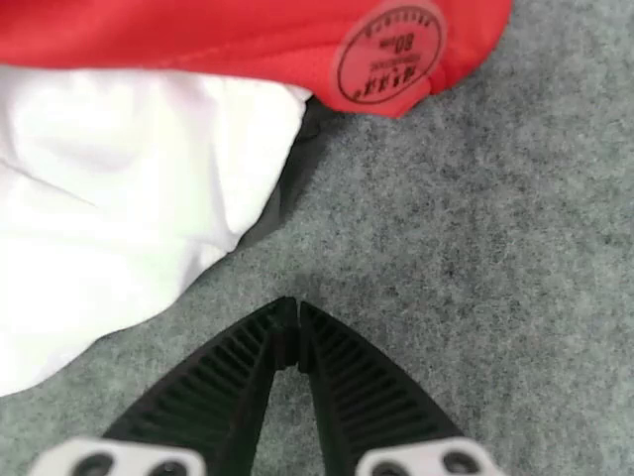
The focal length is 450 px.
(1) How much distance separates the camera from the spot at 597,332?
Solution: 0.147 metres
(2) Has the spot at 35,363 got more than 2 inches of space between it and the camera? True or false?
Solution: true
